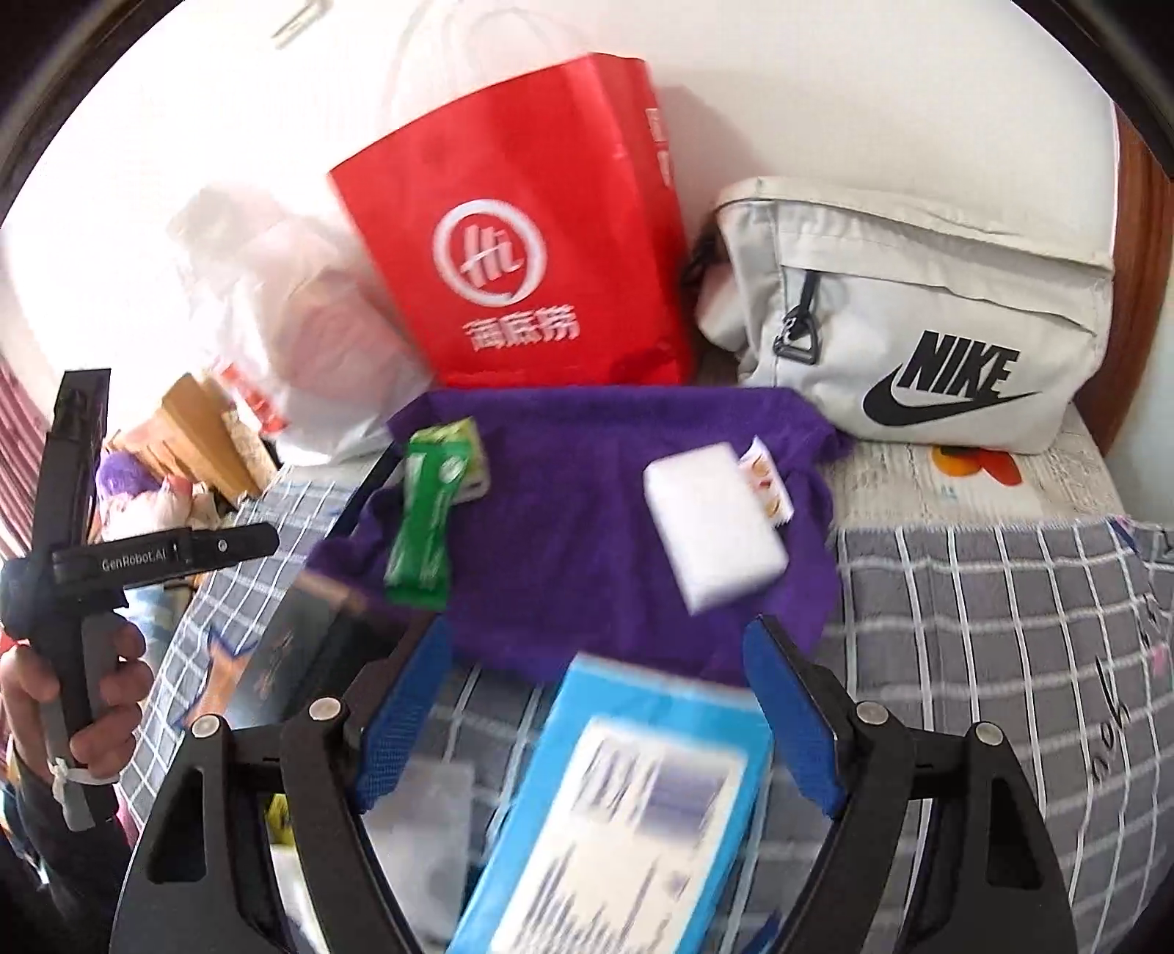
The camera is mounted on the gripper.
Q: Does the white sponge block surpass 5.2 inches in width? Write 1 for yes and 0 for no.
A: 0
Q: how far between the white sponge block seen at (723, 548) and the blue tissue pack seen at (629, 816)
A: ~5.2 inches.
Q: Determine whether the white sponge block or the blue tissue pack is closer to the camera.
A: The blue tissue pack.
